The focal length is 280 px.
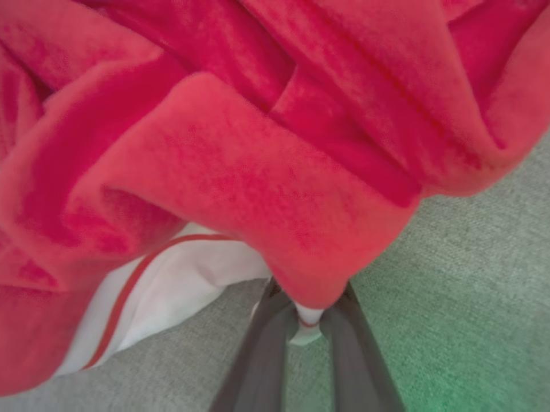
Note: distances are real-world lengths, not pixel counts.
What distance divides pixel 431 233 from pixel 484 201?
0.066ft

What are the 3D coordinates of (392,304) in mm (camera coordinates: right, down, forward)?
(36, 31, 85)

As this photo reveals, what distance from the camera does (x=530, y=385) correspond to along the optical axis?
0.073 meters

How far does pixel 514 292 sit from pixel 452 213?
3.0cm

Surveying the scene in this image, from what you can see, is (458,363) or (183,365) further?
(183,365)

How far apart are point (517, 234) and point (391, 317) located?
0.156ft

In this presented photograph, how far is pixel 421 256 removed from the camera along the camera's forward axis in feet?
0.279

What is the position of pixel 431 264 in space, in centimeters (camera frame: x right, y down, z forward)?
(4.9, 1.8, 8.4)

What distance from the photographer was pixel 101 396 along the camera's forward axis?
4.16 inches

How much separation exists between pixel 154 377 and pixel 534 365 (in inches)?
4.75

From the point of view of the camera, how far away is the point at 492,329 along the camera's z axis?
7.7 centimetres

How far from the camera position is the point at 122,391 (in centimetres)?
10.4

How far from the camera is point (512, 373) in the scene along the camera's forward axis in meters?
0.074

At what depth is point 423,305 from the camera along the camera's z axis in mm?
83

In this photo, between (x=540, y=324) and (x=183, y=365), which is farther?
(x=183, y=365)

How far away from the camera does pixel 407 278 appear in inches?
3.34

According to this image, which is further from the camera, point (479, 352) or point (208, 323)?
point (208, 323)

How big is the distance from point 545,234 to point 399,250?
45 millimetres

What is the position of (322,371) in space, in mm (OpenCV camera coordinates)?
(15, 51, 87)

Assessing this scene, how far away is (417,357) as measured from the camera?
0.081 metres
